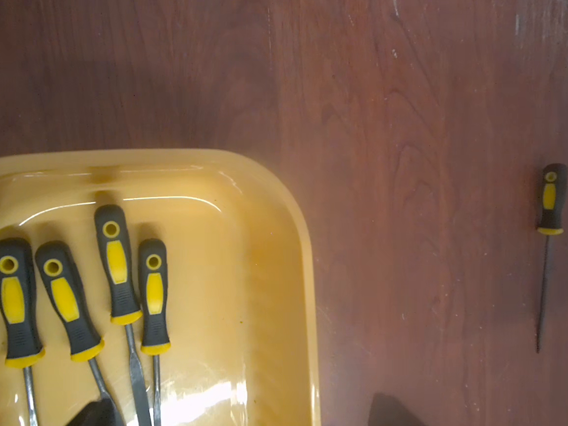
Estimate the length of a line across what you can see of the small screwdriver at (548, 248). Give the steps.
True span ≈ 15.3 cm
Opposite edges: (543, 324), (555, 163)
Span in pixels = √((555 - 543)² + (324 - 163)²) = 161 px
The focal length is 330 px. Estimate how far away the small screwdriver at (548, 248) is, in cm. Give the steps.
Depth = focal length · true span / span in pixels = 330 · 15.3 / 161 = 31.4 cm
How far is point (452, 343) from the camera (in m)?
0.294
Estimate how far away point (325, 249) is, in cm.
24.4
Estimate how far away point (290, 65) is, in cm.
22.5
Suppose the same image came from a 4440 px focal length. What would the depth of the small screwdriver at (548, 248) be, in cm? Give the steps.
Depth = focal length · true span / span in pixels = 4440 · 15.3 / 161 = 421.9 cm
